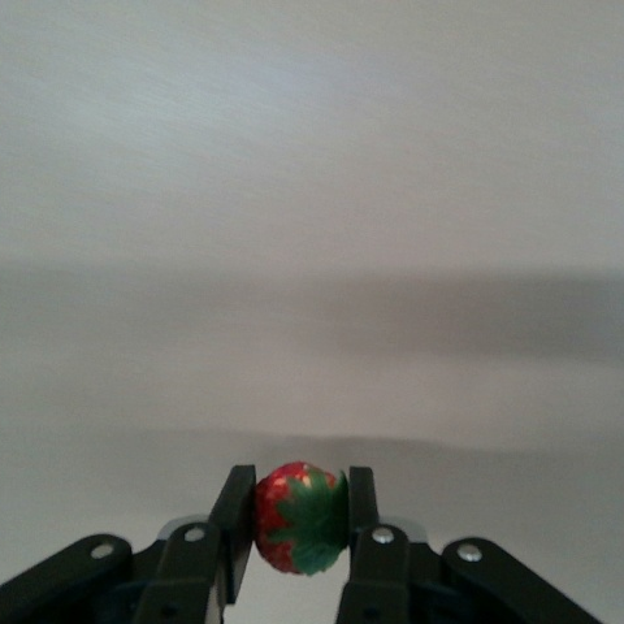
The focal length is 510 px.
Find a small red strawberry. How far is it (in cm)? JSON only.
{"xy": [300, 499], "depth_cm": 14.6}
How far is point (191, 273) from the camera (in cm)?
18.5
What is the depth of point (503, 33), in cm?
15.8
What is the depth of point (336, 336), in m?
0.185
